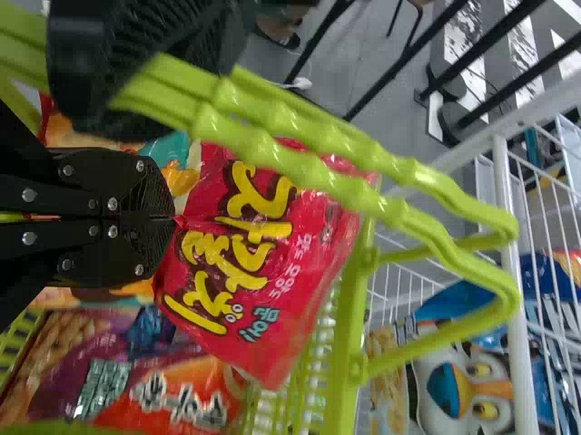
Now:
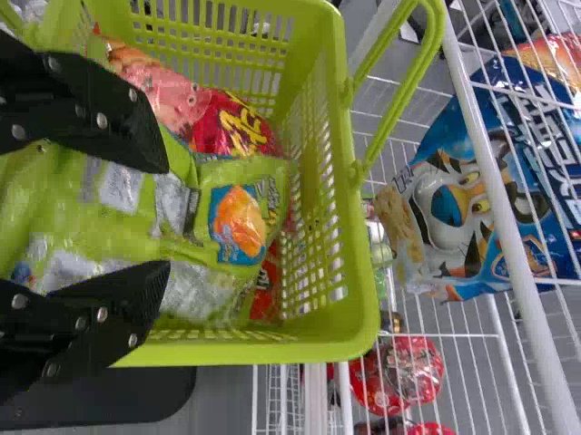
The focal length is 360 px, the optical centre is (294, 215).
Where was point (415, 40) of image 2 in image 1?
[440, 138]
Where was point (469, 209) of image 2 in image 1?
[470, 406]
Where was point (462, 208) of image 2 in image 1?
[462, 400]
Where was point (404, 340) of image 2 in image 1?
out of view
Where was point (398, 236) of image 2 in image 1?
[383, 392]
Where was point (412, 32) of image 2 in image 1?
[439, 130]
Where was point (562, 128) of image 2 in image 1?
out of view
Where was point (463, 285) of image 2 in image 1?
out of view
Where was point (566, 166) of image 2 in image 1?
out of view
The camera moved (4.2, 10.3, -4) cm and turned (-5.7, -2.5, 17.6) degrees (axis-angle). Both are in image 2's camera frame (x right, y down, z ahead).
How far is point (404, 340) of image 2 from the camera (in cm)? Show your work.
Same point in image 1: out of view, so can't triangulate
Estimated depth ≈ 53.5 cm
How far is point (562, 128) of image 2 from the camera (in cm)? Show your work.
Same point in image 1: out of view, so can't triangulate
Estimated depth ≈ 35.9 cm
